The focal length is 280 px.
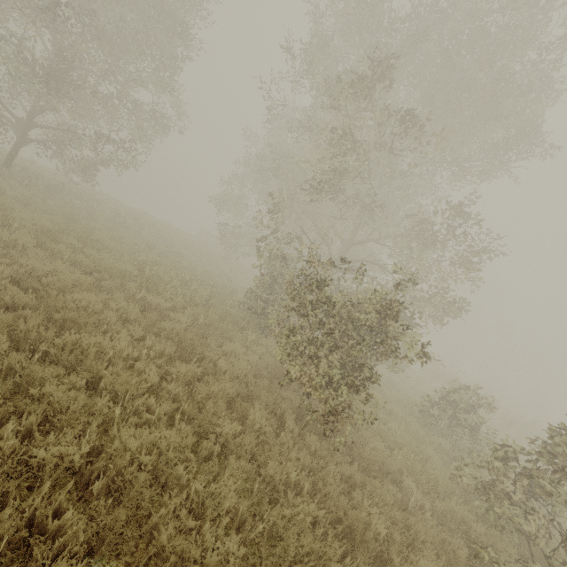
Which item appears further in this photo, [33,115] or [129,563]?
[33,115]

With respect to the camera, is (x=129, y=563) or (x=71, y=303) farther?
(x=71, y=303)

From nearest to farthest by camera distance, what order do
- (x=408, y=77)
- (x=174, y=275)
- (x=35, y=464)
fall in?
(x=35, y=464)
(x=174, y=275)
(x=408, y=77)

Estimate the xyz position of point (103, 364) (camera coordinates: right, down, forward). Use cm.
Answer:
(-315, 142, 495)

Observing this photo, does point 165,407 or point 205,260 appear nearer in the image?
point 165,407

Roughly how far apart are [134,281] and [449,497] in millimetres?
10796

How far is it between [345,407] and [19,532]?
4.62 meters

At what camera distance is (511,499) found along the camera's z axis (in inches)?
240

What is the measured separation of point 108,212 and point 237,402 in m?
17.8

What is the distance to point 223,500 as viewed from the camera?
339 centimetres

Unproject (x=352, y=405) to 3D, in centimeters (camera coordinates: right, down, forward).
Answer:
(130, 231, 537)

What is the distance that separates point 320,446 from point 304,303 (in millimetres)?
3007

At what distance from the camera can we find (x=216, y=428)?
15.2ft

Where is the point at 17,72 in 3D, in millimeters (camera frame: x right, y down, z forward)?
(-10983, -8717, 11695)

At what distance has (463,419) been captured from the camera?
948 centimetres

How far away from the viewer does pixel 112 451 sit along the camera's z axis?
10.9ft

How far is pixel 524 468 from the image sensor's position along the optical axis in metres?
5.74

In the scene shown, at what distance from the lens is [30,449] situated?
3.04m

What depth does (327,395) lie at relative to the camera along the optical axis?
5.72 metres

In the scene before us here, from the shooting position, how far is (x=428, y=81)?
39.8 feet

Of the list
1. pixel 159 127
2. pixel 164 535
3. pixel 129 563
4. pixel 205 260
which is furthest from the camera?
pixel 205 260

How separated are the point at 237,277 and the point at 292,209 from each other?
745 centimetres
